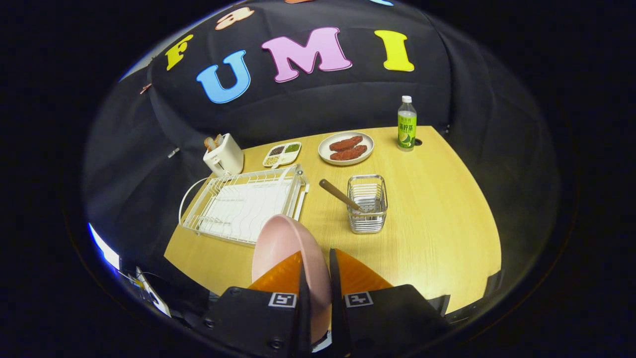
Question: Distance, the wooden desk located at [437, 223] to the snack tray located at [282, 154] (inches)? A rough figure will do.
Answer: 23 inches.

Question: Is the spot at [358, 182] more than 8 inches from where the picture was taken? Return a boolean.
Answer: True

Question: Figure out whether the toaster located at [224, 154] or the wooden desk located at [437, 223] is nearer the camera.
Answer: The wooden desk.

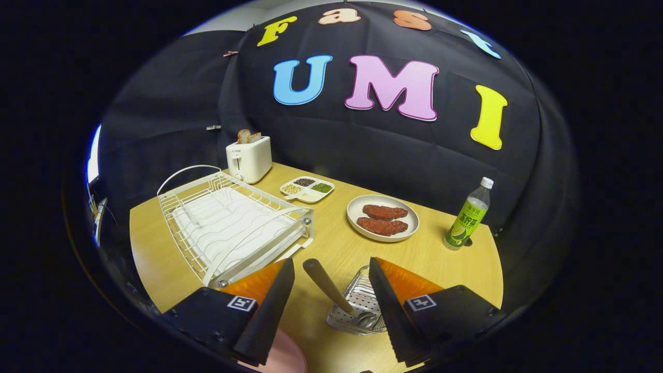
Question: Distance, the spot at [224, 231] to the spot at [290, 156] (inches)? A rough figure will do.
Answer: 21 inches.

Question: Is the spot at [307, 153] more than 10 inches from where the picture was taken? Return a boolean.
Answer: True

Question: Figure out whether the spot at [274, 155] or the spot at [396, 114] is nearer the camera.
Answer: The spot at [396, 114].

